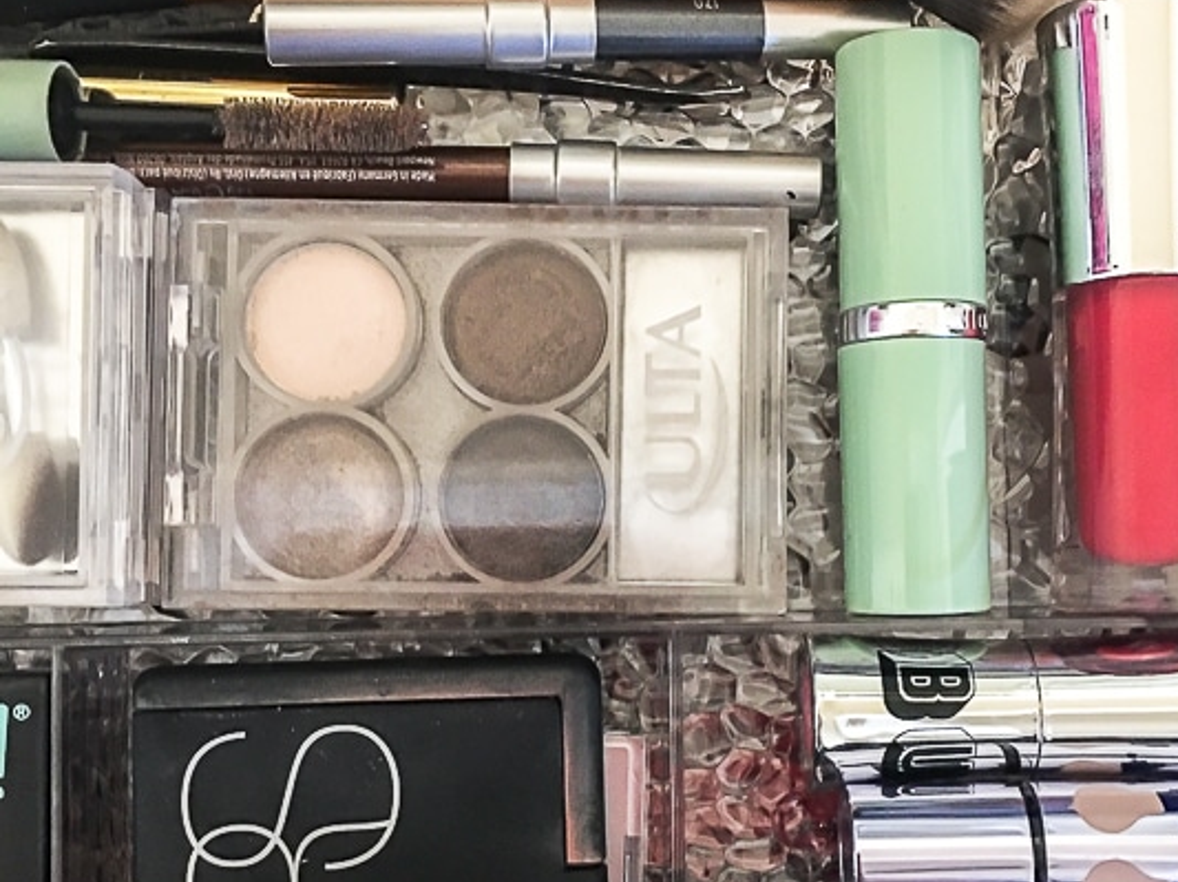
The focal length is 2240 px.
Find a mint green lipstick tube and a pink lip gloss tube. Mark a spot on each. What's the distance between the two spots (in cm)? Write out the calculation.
Mint green lipstick tube: at (913, 326), depth: about 27.8 cm
Pink lip gloss tube: at (1143, 301), depth: about 27.8 cm
Offset across the image: about 2.9 cm
Depth offset = 27.8 - 27.8 = 0.0 cm
Distance = sqrt(offset across the image^2 + depth offset^2) = sqrt(2.9^2 + 0.0^2) = 2.9 cm
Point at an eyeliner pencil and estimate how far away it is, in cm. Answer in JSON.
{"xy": [498, 173], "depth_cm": 28.5}
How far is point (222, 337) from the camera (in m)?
0.283
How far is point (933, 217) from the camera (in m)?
0.278
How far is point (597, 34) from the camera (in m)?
0.286
